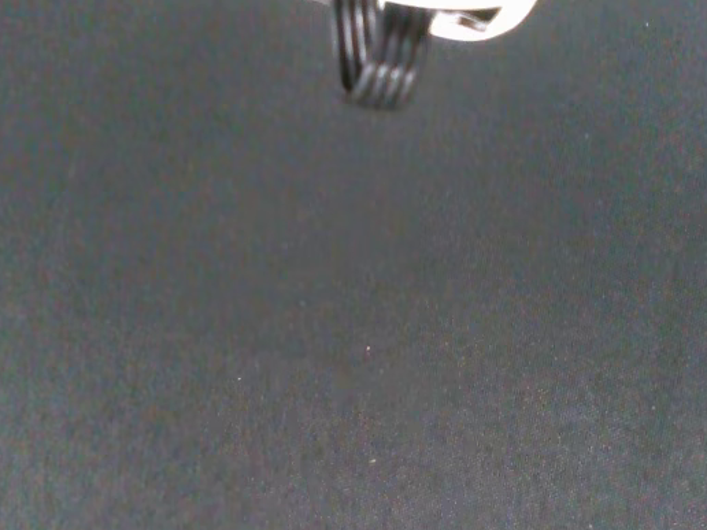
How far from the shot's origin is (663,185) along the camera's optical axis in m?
0.232

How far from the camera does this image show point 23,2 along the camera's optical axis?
26.2cm

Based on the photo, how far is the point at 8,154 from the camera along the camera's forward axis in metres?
0.259

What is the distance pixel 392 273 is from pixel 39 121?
120 mm

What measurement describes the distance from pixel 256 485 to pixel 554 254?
0.107 meters

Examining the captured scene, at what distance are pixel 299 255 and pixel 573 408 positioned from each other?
0.288 feet

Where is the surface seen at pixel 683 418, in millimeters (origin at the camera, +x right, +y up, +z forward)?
(88, -41, 228)

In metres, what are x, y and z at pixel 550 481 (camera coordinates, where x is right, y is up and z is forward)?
(0.053, -0.059, 0.231)

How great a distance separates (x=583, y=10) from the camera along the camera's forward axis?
0.780 feet

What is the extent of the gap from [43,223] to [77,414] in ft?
0.194

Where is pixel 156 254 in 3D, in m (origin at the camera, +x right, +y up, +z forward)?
(-0.059, 0.003, 0.250)

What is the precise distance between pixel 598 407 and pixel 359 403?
6.5 centimetres

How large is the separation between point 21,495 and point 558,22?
0.209 meters

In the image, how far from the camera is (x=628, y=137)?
0.234 metres

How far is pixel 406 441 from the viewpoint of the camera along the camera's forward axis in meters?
0.237

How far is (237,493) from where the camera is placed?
0.242 meters

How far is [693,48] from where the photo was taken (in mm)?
233

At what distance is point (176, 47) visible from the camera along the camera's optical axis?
254 millimetres

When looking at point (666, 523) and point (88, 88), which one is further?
point (88, 88)
